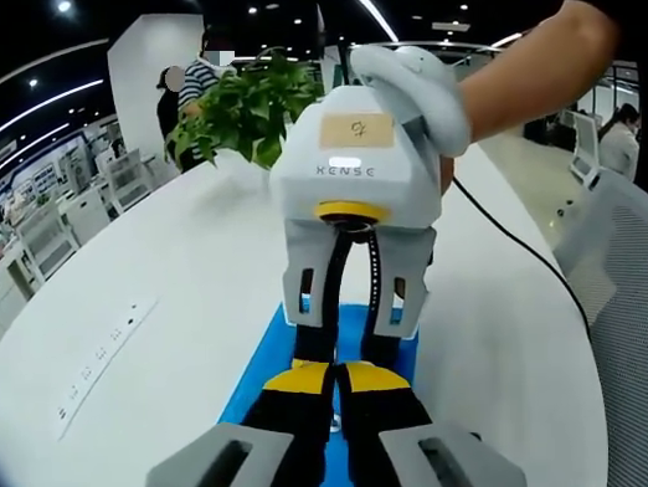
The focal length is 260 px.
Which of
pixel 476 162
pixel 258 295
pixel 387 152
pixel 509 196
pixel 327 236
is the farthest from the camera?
pixel 476 162

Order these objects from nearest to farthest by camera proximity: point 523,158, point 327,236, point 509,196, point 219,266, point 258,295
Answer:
point 327,236
point 258,295
point 219,266
point 509,196
point 523,158

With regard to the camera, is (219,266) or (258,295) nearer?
(258,295)

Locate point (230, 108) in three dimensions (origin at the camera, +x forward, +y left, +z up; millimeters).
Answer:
(461, 194, 274)

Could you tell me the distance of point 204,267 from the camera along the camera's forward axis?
0.391 metres

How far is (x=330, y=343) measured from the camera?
145 millimetres

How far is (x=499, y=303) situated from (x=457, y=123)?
24.9 cm

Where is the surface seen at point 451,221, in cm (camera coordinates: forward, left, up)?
(39.5, -20.9, 3.6)

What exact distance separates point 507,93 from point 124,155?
2853 millimetres

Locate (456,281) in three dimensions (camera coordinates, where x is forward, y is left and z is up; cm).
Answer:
(28.7, -16.0, -4.6)

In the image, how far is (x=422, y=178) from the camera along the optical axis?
80mm

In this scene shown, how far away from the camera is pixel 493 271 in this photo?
0.936 feet

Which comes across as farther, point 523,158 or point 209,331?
point 523,158

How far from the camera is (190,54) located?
2375 millimetres

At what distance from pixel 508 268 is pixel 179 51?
3.749 m

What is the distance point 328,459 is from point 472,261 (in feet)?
0.946

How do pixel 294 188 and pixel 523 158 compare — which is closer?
pixel 294 188

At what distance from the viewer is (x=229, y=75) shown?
0.515 m

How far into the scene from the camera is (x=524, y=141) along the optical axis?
140.66 inches

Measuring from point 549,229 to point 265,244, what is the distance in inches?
86.90

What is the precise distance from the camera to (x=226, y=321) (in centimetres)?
29.0

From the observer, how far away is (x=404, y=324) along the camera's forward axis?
135mm

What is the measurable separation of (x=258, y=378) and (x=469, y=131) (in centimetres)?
21.0
